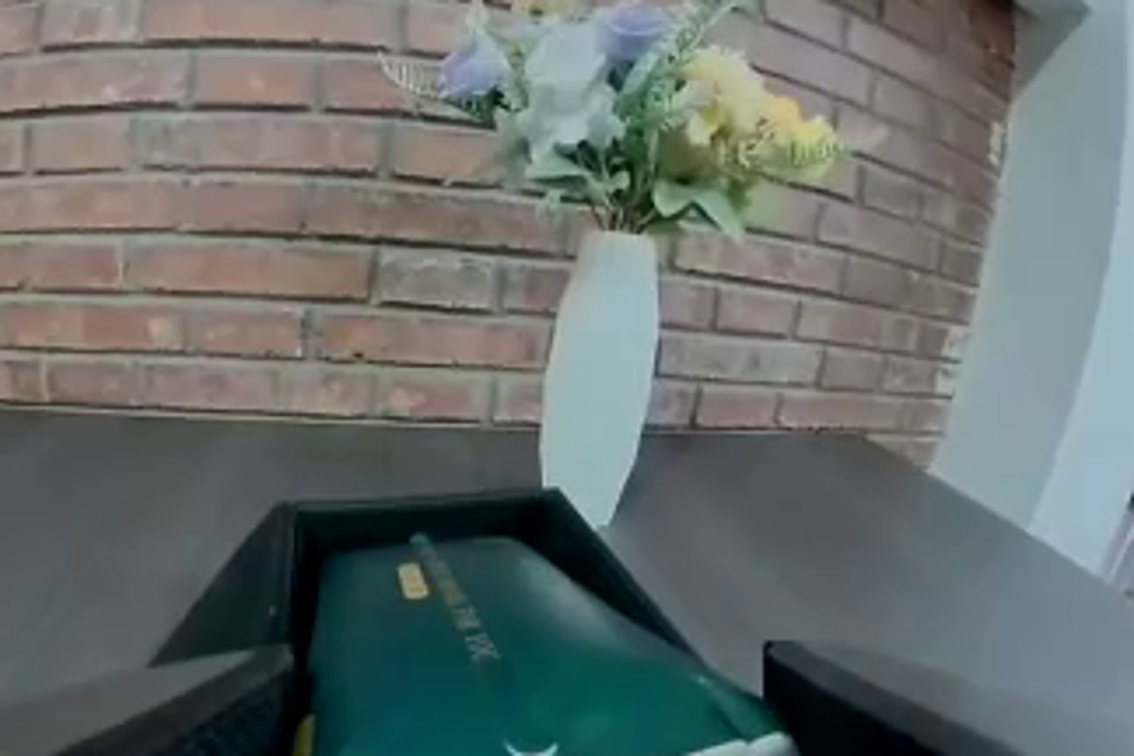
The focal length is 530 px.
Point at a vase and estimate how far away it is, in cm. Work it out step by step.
Position in the image: (596, 383)
Endpoints: (546, 366), (652, 387)
Span in pixels = sqrt((652 - 546)**2 + (387 - 366)**2) = 108 px
Actual span ~ 7.4 cm
Depth = focal length * actual span / span in pixels = 530 * 7.4 / 108 = 36.3 cm
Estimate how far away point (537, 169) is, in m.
0.256
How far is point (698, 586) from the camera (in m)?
0.328
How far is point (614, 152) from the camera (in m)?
0.270
